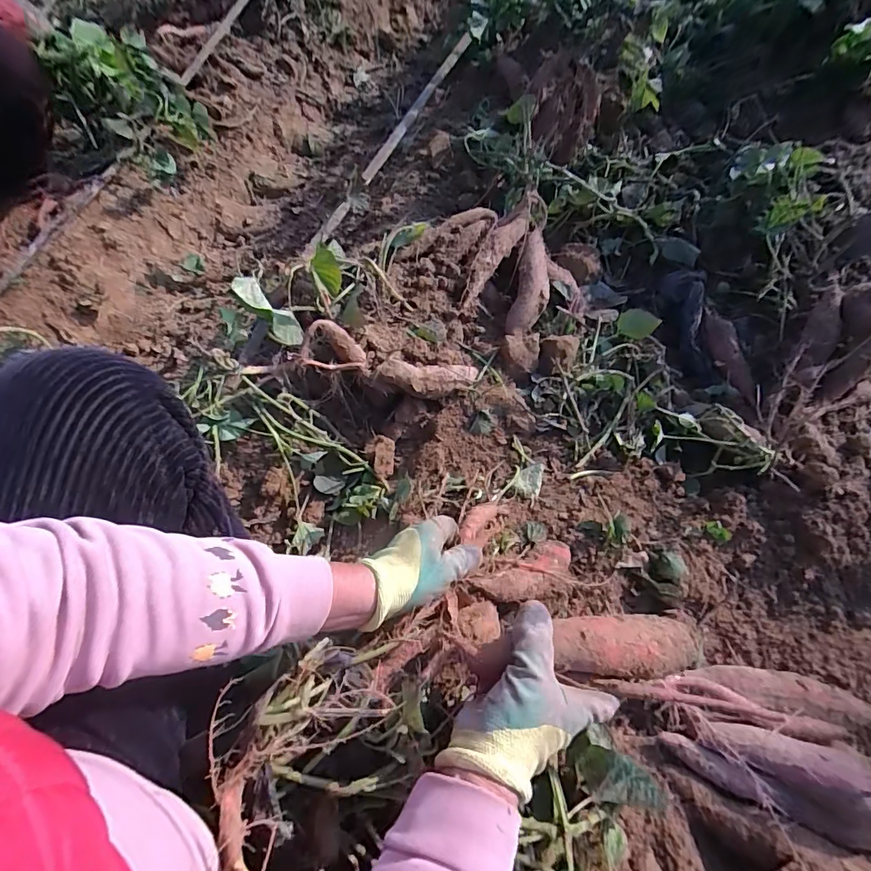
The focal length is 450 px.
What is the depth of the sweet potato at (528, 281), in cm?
79.3
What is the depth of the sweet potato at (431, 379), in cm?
68.7
